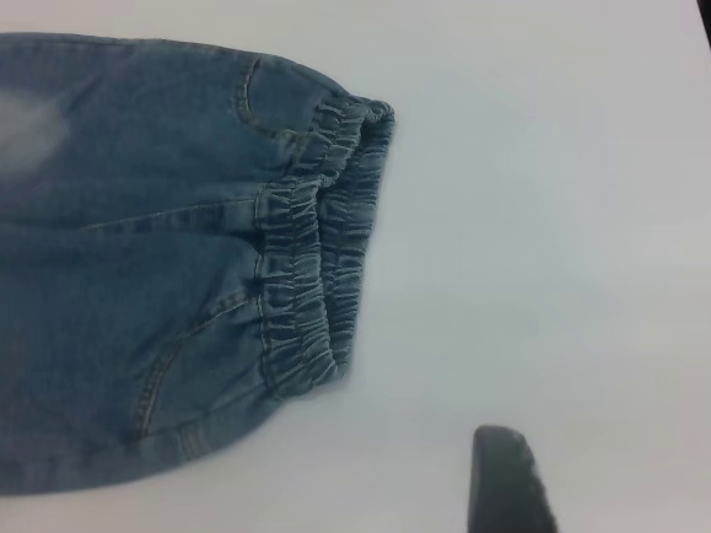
Input: Point (454, 407) and point (166, 235): distance? Answer in inches.
Output: 9 in
Input: Distance from point (591, 520) to point (50, 504)? Answer in inches.
Output: 12 in
Input: Which is closer to where the photo was taken from, point (183, 208) or point (50, 504)?
Output: point (50, 504)
Input: Roughly how far is point (213, 378) from point (183, 208) in the actual scene? Answer in inches.
Output: 5 in
